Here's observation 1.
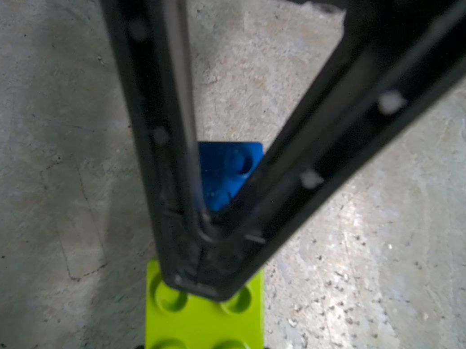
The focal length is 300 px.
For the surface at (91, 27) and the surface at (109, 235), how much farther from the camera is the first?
3 centimetres
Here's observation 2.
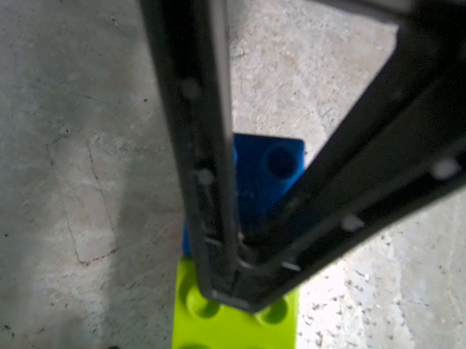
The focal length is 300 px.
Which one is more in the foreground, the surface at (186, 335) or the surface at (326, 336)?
The surface at (186, 335)
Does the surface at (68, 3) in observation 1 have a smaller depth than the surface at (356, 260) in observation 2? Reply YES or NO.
NO
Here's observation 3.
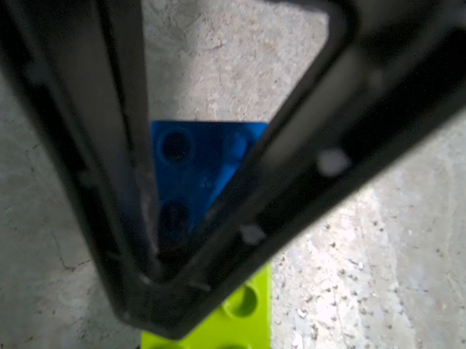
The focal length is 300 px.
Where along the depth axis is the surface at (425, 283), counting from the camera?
14 centimetres
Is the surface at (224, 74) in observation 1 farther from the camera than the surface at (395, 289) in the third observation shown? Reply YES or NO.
YES
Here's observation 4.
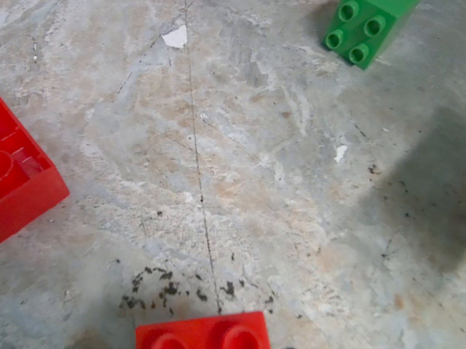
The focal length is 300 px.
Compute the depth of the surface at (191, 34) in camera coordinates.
19 centimetres
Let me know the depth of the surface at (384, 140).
17 centimetres
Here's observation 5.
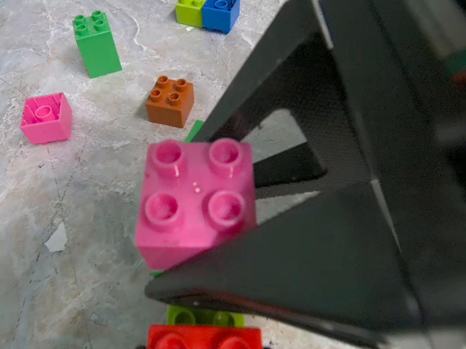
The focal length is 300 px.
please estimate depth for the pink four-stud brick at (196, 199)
8 centimetres
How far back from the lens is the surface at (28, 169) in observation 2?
13 centimetres
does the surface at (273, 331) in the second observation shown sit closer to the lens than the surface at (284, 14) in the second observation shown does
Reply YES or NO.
YES
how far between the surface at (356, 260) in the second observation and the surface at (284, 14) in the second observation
11 centimetres
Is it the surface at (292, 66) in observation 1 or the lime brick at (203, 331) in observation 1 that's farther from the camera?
The surface at (292, 66) in observation 1
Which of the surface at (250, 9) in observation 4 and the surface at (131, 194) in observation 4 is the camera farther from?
The surface at (250, 9) in observation 4
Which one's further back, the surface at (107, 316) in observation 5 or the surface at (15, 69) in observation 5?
The surface at (15, 69) in observation 5
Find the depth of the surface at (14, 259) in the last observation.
19 centimetres
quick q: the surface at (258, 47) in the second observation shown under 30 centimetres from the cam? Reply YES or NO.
YES
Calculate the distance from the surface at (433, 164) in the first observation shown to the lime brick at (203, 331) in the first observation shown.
14 centimetres
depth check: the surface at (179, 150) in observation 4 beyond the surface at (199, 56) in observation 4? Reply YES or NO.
NO
